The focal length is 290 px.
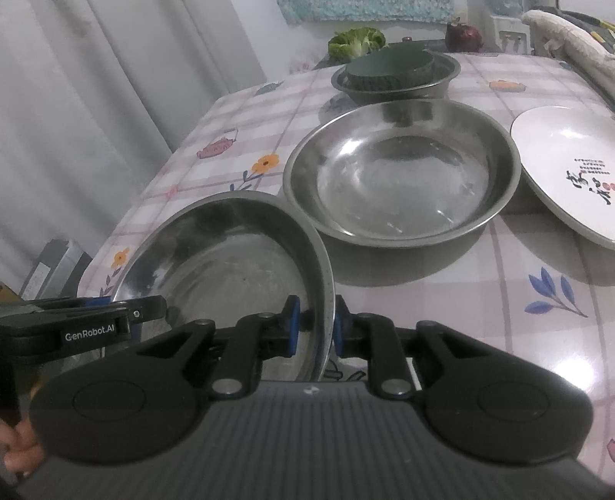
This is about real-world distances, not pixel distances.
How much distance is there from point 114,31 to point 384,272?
1.528 m

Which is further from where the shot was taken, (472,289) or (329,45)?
(329,45)

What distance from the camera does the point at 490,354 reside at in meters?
0.062

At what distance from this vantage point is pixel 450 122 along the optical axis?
9.65 inches

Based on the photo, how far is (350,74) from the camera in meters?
0.304

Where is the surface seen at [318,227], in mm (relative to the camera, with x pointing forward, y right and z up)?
(175, 4, 6)

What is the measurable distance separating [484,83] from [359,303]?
1.220 ft

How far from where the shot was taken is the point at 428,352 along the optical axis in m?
0.073

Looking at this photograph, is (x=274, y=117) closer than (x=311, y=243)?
No

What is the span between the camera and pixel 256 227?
7.66 inches

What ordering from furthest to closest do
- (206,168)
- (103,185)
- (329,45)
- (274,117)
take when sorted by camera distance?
(103,185) > (329,45) > (274,117) > (206,168)

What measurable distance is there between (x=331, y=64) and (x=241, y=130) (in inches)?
15.51

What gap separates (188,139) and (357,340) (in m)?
0.533

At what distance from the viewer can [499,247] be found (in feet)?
0.562

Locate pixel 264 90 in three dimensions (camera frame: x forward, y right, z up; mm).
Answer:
(539, -99, 301)

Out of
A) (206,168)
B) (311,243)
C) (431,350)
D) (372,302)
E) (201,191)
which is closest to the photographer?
(431,350)

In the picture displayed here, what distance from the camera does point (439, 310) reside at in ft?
0.529

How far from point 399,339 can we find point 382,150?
23.0 centimetres

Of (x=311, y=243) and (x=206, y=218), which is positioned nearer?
(x=311, y=243)

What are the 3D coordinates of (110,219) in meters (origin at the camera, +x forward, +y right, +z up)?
(1.046, -0.889, 0.075)

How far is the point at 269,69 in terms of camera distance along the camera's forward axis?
5.331ft

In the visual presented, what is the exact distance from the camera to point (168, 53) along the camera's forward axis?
3.900 feet

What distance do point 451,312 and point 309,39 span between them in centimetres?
224.2
